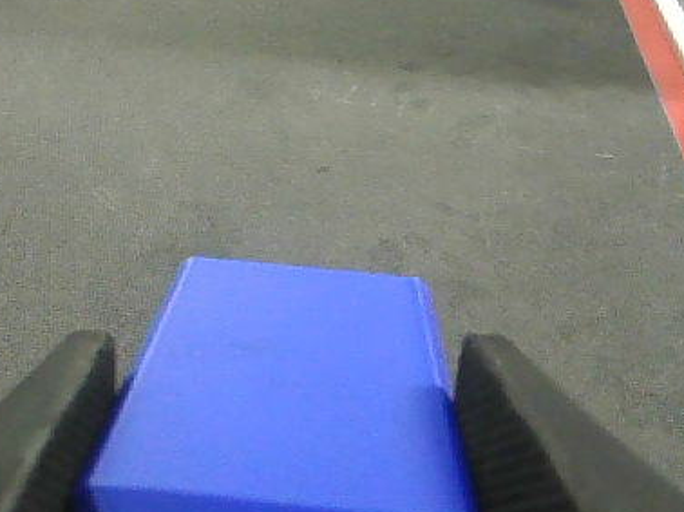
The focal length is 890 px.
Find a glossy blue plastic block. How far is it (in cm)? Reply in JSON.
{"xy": [274, 493], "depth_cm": 9.1}
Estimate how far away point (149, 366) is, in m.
0.12
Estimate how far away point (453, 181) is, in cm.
55.6
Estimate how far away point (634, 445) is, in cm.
40.4
